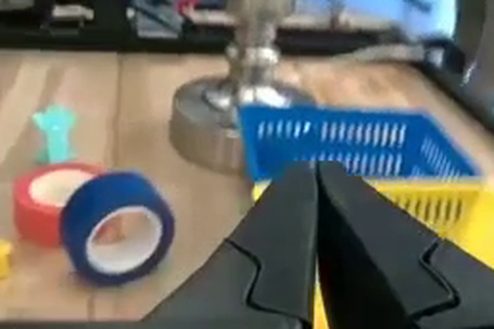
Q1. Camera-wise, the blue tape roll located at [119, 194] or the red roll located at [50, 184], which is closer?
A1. The blue tape roll.

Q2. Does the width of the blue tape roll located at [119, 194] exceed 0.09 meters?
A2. Nope.

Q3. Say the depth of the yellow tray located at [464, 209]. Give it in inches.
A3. Approximately 15.4 inches.

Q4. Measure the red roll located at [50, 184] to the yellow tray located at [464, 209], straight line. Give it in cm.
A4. Approximately 26.6 centimeters.

